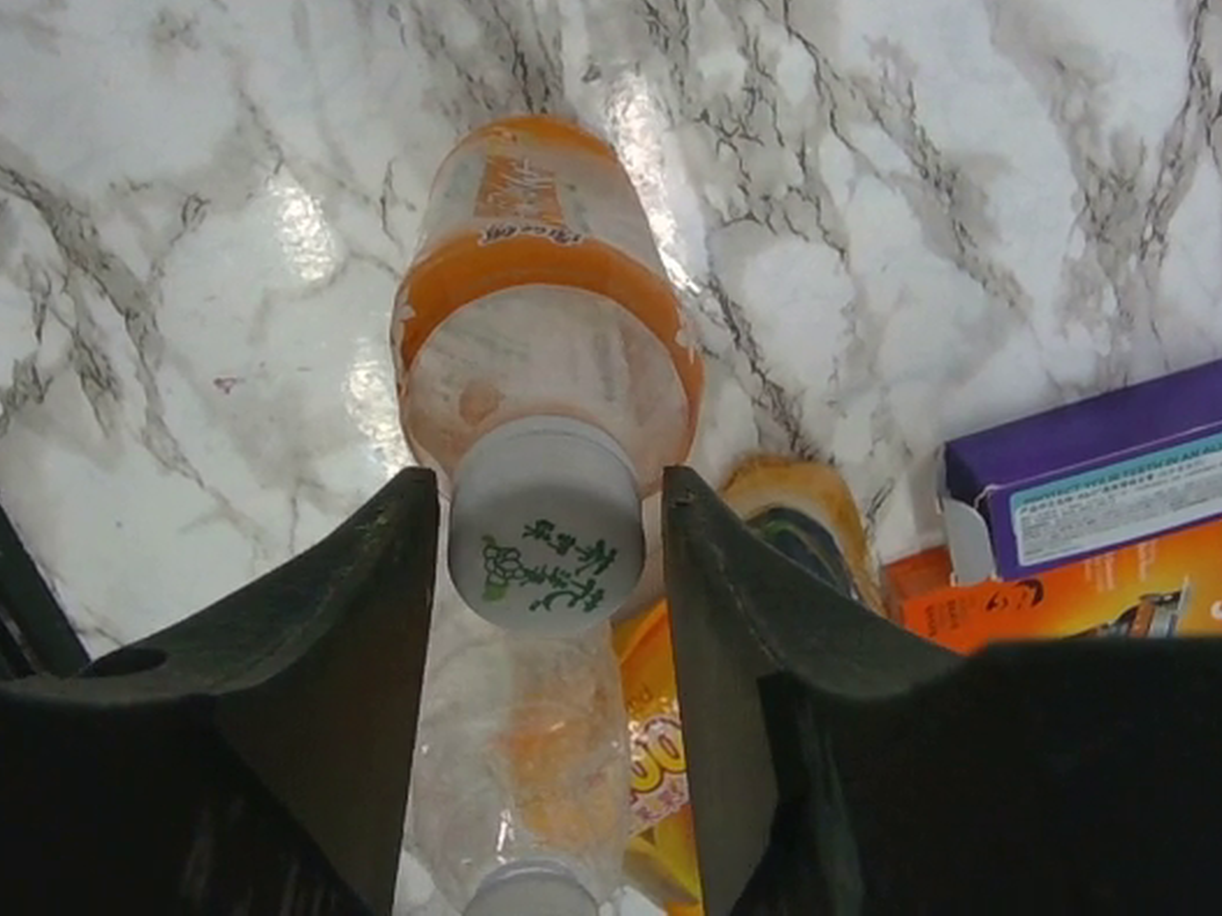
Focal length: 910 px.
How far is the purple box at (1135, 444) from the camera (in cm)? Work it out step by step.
Physical span ≈ 5.9 cm
Opposite edges: (1119, 390), (1162, 532)
Apparent span = sqrt((1162 - 1119)^2 + (532 - 390)^2) = 148 px
Depth = focal length * physical span / apparent span = 910 * 5.9 / 148 = 36.3 cm
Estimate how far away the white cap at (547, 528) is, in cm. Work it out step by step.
Physical span ≈ 3.3 cm
Opposite edges: (547, 416), (547, 631)
Apparent span = 631 - 416 = 215 px
Depth = focal length * physical span / apparent span = 910 * 3.3 / 215 = 14.0 cm
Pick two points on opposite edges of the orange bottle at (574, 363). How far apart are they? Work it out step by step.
Physical span ≈ 5.9 cm
Opposite edges: (403, 420), (690, 326)
Apparent span = sqrt((690 - 403)^2 + (420 - 326)^2) = 302 px
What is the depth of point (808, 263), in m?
0.35
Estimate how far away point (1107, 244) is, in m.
0.36
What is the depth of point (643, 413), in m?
0.16
